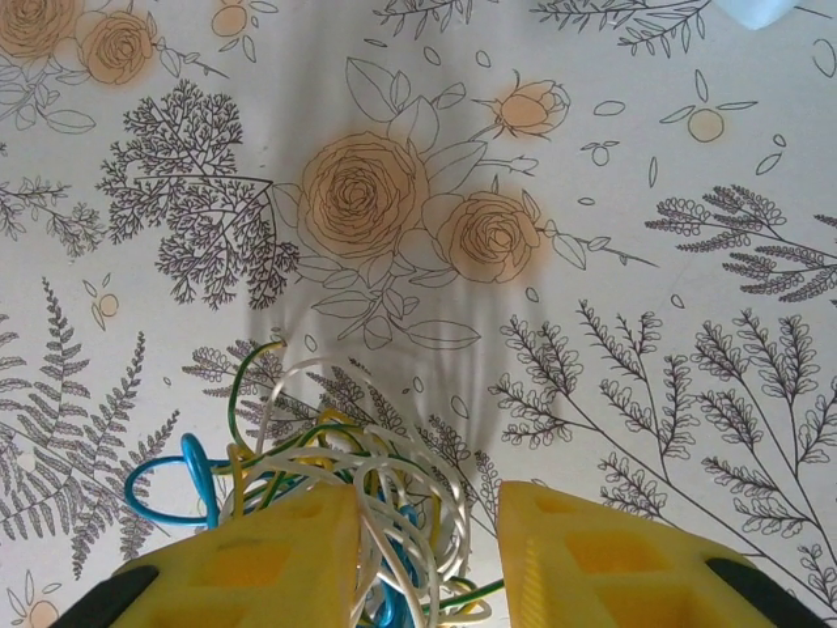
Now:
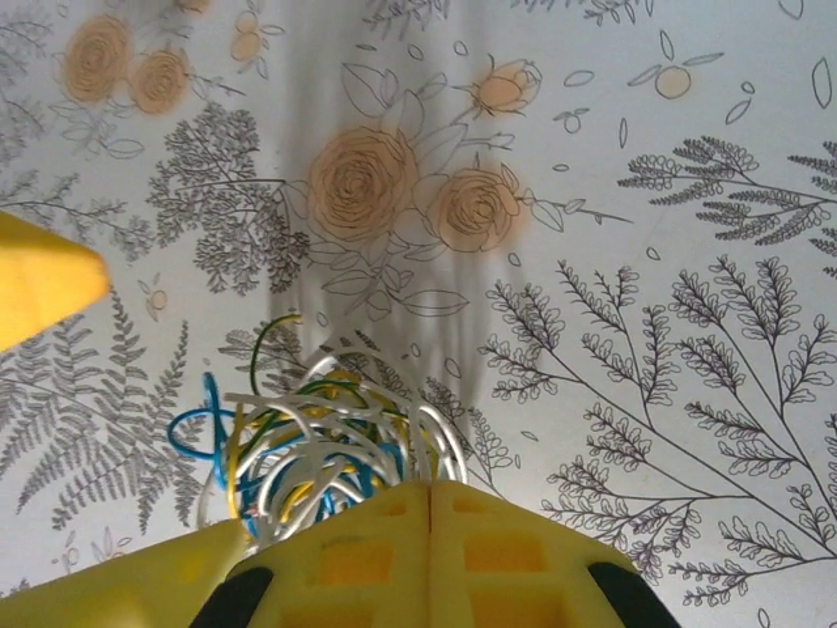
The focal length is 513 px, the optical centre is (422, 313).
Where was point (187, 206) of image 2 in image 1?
[149, 198]
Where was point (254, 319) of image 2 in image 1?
[228, 337]
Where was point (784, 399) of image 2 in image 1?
[799, 459]
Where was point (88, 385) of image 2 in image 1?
[10, 399]
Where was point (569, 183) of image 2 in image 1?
[594, 219]
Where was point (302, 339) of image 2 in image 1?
[286, 363]
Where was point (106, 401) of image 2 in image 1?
[34, 420]
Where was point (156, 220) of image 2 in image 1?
[108, 211]
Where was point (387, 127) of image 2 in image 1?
[396, 135]
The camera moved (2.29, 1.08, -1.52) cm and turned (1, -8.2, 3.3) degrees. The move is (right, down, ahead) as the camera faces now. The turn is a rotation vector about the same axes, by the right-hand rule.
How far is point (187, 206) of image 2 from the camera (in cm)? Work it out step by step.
Match in image 1: (149, 198)
Lens distortion: small
Corrected for the turn = (149, 198) rotated by (-1, 8.2, -3.3) degrees = (232, 227)
Parallax in x = 232 − 187 = 45 px
Pixels from centre = 232 − 422 = -190 px
Depth = (focal length × move right − pixels from centre × move ahead) / parallax = (513 × 2.29 − (-190) × (-1.52)) / 45 = (1174.77 − 288.8) / 45 = 885.97 / 45 = 19.7 cm
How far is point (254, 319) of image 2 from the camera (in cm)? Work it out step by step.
Match in image 1: (228, 337)
Lens distortion: small
Corrected for the turn = (228, 337) rotated by (-1, 8.2, -3.3) degrees = (310, 353)
Parallax in x = 310 − 254 = 56 px
Pixels from centre = 310 − 422 = -112 px
Depth = (focal length × move right − pixels from centre × move ahead) / parallax = (513 × 2.29 − (-112) × (-1.52)) / 56 = (1174.77 − 170.24) / 56 = 1004.53 / 56 = 17.9 cm
